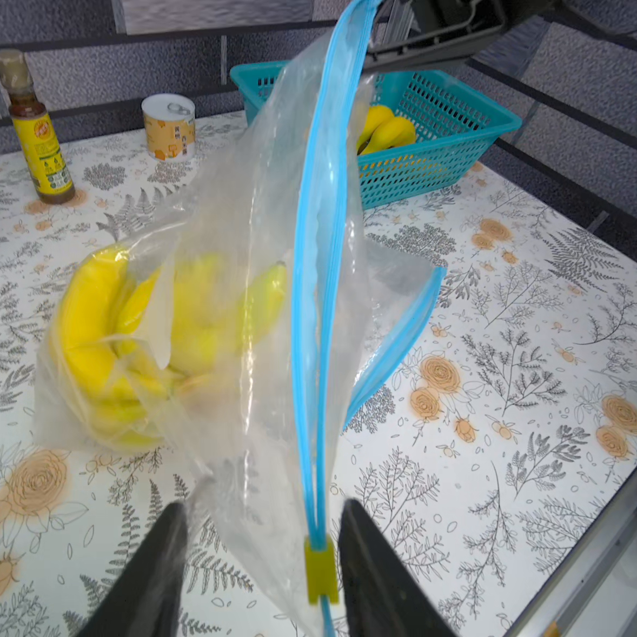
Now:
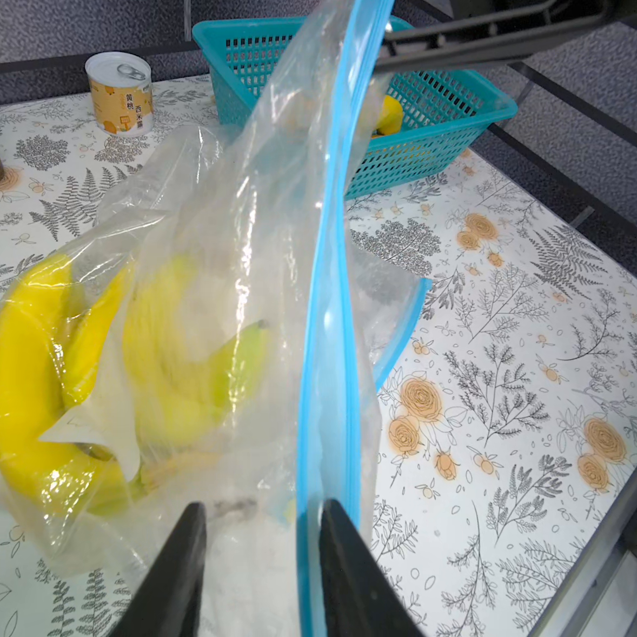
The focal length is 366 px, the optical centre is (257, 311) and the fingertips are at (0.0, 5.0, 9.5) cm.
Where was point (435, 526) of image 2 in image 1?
[456, 480]
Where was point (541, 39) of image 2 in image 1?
[468, 43]
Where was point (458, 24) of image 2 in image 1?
[416, 38]
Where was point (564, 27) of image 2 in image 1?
[481, 34]
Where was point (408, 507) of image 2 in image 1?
[430, 463]
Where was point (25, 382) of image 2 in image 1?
[89, 317]
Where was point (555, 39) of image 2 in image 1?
[479, 42]
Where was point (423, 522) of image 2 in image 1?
[444, 476]
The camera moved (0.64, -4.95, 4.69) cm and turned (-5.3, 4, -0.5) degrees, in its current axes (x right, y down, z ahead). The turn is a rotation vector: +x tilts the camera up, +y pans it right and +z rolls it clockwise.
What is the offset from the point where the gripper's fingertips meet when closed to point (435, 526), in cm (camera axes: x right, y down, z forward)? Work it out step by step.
In image 1: (456, 480)
Lens distortion: small
Corrected for the turn = (456, 480) rotated by (5.3, -4, 0.5) degrees = (416, 437)
Parallax in y = 437 - 526 = -89 px
Pixels from centre = 437 - 311 = 126 px
Depth = (focal length × move down - pixels from centre × move ahead) / parallax = (366 × (-4.95) - 126 × 4.69) / (-89) = (-1811.7 - 590.94) / (-89) = -2402.64 / (-89) = 27.0 cm
Right of the camera ≈ 13.2 cm
Down from the camera ≈ 14.9 cm
Offset = (right, down, depth) - fingertips = (13.2, 14.9, 27.0) - (0.0, 5.0, 9.5) = (13.2, 9.9, 17.5) cm
Between the fingers? no
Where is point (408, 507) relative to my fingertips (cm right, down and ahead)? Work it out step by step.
In image 1: (430, 463)
Lens distortion: small
Corrected for the turn = (430, 463) rotated by (5.3, -4, 0.5) degrees = (394, 422)
Parallax in y = 422 - 507 = -85 px
Pixels from centre = 422 - 311 = 111 px
Depth = (focal length × move down - pixels from centre × move ahead) / parallax = (366 × (-4.95) - 111 × 4.69) / (-85) = (-1811.7 - 520.59) / (-85) = -2332.29 / (-85) = 27.4 cm
Right of the camera ≈ 11.3 cm
Down from the camera ≈ 13.8 cm
Offset = (right, down, depth) - fingertips = (11.3, 13.8, 27.4) - (0.0, 5.0, 9.5) = (11.3, 8.8, 17.9) cm
Between the fingers? no
